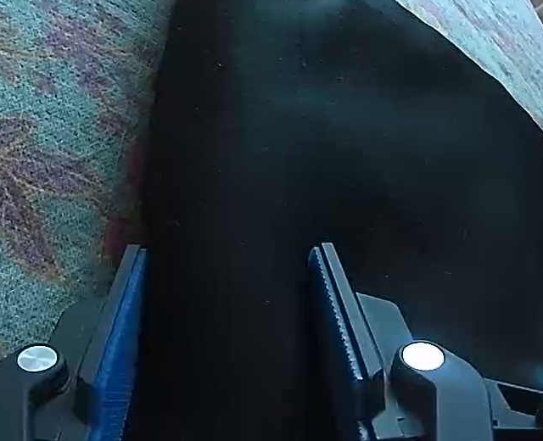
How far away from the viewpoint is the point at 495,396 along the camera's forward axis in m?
0.078

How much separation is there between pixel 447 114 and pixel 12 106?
172 millimetres

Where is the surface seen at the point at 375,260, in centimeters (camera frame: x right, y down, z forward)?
(3.0, 1.2, 14.8)

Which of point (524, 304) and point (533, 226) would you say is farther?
point (533, 226)

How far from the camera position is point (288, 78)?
0.153 meters

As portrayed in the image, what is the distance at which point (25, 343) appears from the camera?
0.112 metres

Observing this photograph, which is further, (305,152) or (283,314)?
(305,152)

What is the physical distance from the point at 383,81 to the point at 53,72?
0.388 ft

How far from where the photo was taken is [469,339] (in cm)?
16.4

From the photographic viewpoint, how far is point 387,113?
0.181 m

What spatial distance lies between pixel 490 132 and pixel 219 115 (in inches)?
6.35

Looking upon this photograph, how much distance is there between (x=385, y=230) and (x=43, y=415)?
0.367 feet

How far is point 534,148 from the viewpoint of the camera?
0.893ft

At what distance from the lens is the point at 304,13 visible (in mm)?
173

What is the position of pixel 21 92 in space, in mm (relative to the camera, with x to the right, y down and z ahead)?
(-72, -35, 133)

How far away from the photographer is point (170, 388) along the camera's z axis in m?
0.103

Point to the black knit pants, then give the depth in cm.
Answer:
(337, 104), 16.3 cm

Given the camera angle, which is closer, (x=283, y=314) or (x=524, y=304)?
(x=283, y=314)
